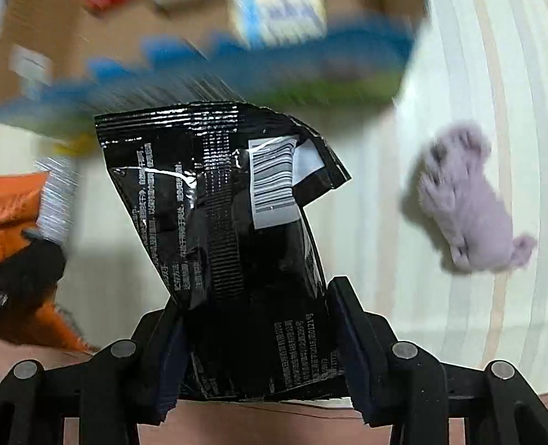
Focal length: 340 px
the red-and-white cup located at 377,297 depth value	red-and-white cup not found
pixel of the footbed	no footbed in view
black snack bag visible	yes
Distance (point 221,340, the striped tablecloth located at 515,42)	9.8 inches
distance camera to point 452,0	7.0 inches
